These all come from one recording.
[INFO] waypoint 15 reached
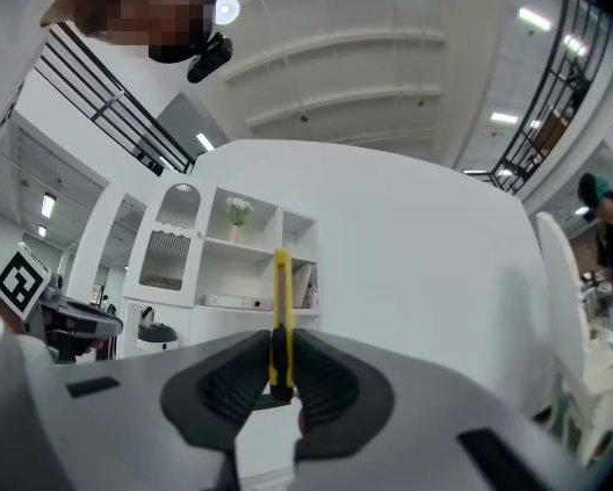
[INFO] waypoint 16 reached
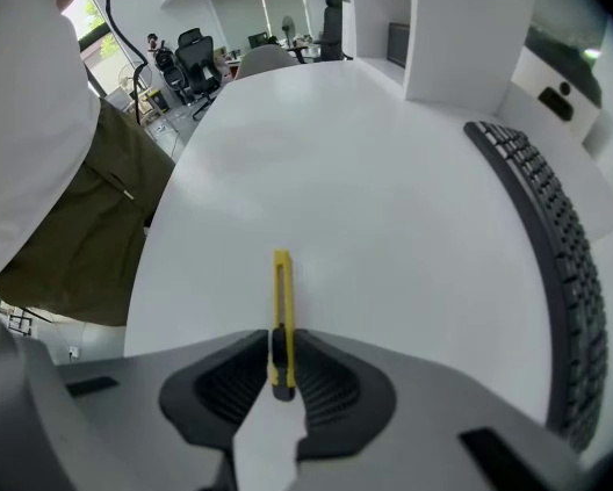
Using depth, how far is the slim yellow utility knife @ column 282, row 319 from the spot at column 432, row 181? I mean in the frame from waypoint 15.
1.80 metres.
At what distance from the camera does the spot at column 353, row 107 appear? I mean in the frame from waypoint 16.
0.21 metres.
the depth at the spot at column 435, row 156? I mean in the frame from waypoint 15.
4.89 metres.
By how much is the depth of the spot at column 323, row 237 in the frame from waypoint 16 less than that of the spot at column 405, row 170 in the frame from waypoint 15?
1.33 metres.
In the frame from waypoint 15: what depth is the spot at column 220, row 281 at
0.94 metres.
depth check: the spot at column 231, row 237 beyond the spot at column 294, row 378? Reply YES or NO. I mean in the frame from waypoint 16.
YES.
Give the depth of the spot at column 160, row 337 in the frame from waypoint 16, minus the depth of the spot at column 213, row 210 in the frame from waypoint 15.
-0.83 metres.
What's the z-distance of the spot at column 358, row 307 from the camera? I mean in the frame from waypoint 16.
0.11 metres.
